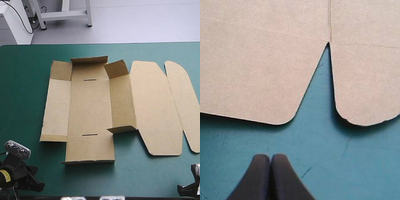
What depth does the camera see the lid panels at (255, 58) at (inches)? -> 10.8 inches
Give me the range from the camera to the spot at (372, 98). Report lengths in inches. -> 10.5 inches
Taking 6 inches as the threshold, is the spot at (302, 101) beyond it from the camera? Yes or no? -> yes
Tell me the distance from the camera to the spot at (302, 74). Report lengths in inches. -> 10.7 inches
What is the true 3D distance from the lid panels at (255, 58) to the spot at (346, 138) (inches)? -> 4.3 inches
